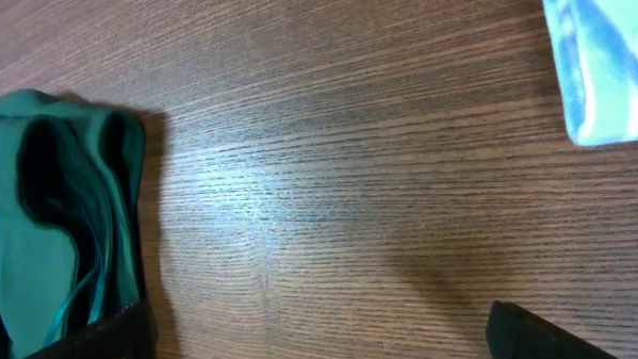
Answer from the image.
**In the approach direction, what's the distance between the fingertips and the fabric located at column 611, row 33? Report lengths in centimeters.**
2.6 centimeters

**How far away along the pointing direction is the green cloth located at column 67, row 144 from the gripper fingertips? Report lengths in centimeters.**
10.4 centimeters

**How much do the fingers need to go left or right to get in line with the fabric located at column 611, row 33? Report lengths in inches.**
2.9 inches right

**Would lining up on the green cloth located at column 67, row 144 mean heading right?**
no

